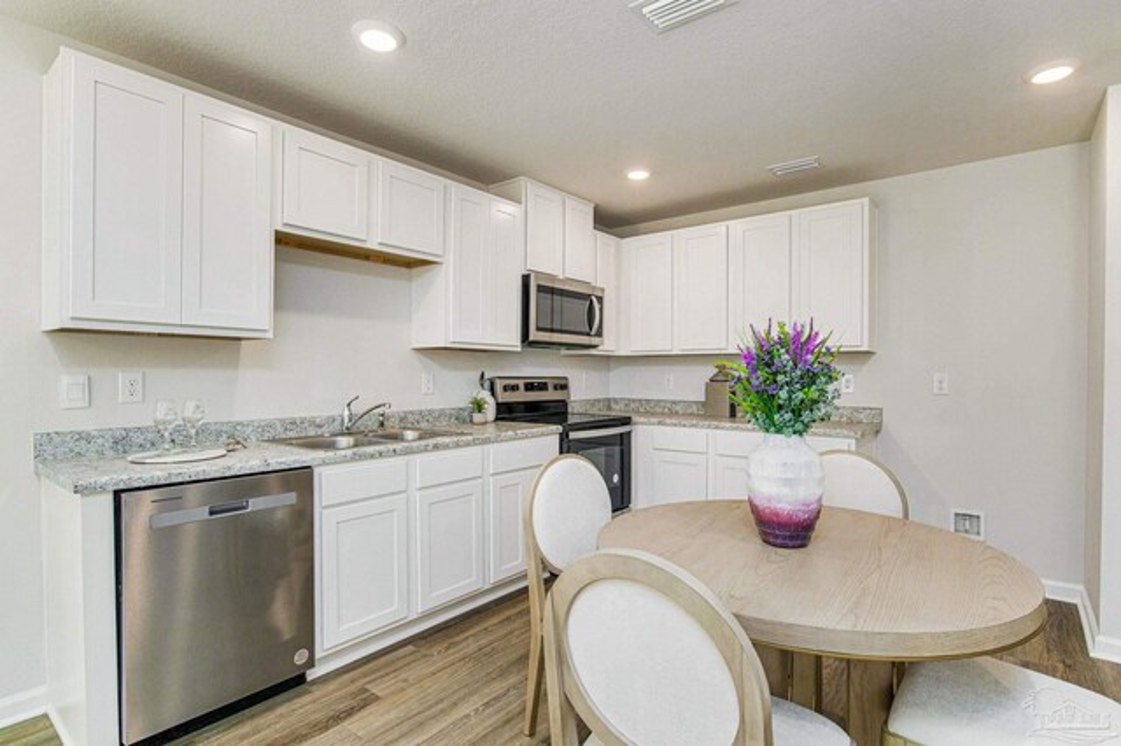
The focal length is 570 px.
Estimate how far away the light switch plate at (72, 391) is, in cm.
205.9
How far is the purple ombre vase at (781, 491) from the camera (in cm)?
147.5
